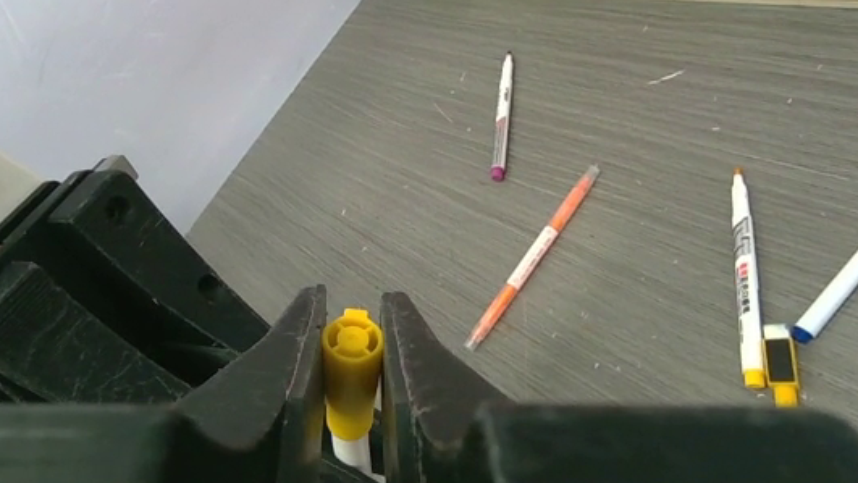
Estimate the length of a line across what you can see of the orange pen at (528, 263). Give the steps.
Actual size ~ 15.3 cm
Edges: (469, 348), (596, 167)
Size in pixels = sqrt((596 - 469)**2 + (348 - 167)**2) = 221 px
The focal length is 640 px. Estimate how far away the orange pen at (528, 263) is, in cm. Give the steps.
Depth = focal length * actual size / size in pixels = 640 * 15.3 / 221 = 44.3 cm
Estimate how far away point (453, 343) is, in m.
0.448
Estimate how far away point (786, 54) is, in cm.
40.0
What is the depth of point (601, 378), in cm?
37.2
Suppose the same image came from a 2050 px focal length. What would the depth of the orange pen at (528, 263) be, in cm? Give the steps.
Depth = focal length * actual size / size in pixels = 2050 * 15.3 / 221 = 141.9 cm
